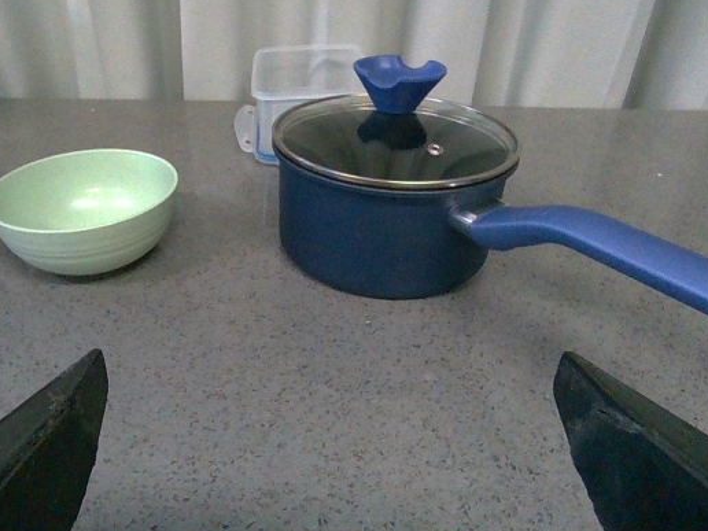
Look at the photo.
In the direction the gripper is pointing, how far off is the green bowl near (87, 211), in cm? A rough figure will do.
32 centimetres
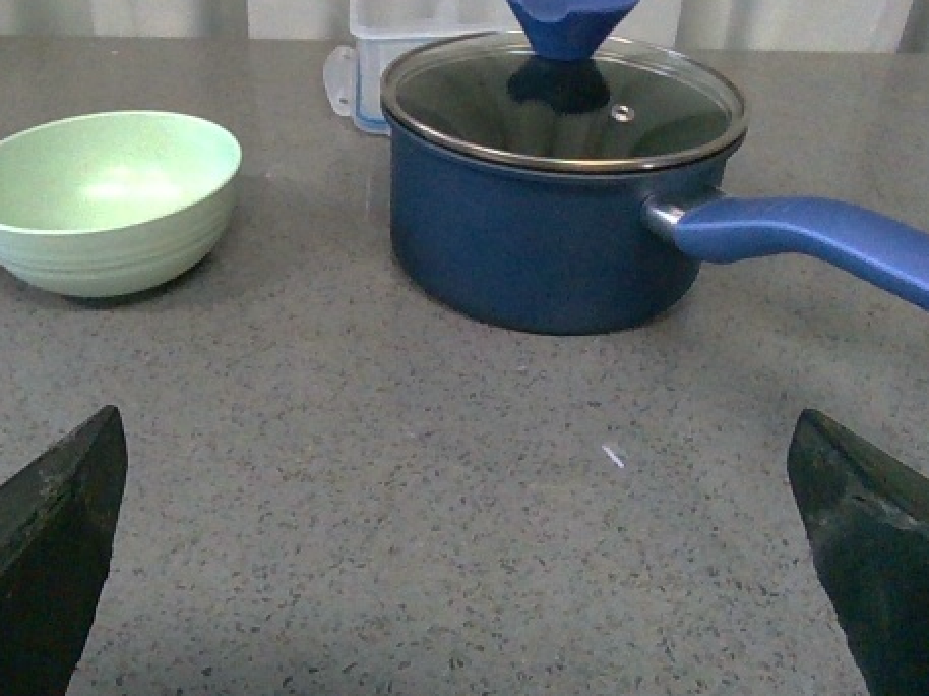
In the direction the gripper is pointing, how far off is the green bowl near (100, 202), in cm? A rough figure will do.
32 centimetres
